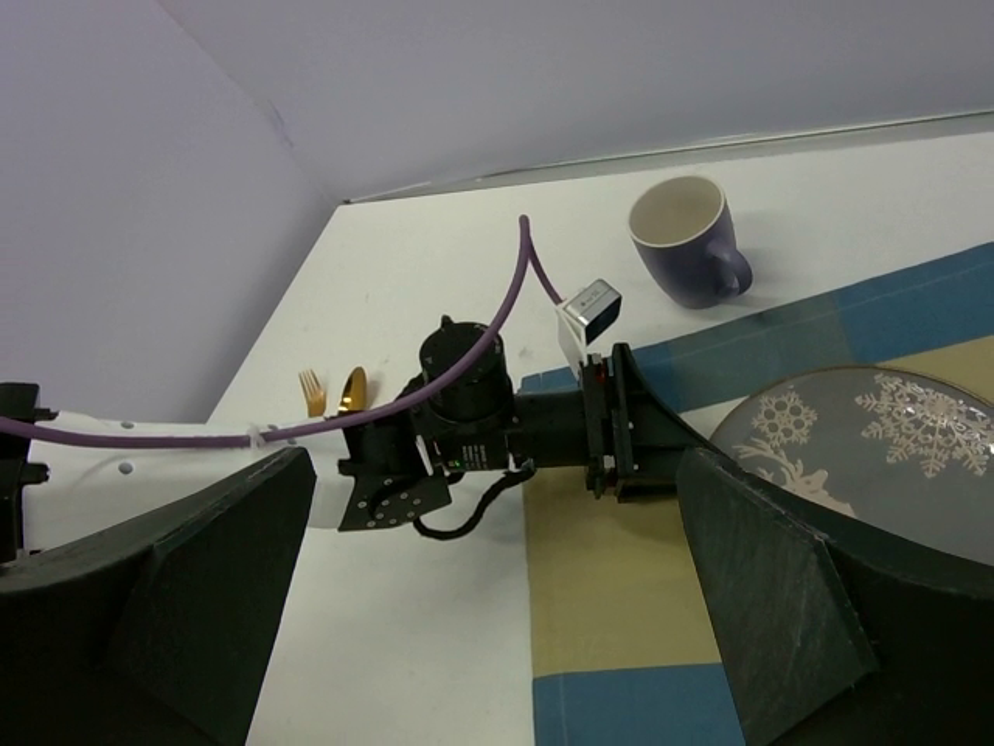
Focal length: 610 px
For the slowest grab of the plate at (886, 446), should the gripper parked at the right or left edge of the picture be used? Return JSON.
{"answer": "left"}
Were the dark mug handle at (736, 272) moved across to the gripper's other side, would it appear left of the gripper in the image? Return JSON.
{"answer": "yes"}
